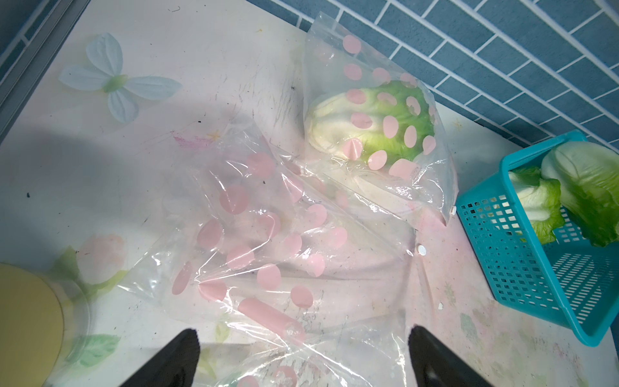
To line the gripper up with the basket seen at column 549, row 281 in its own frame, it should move 0.33 m to the right and 0.12 m down.
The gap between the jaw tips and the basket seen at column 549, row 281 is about 0.39 m.
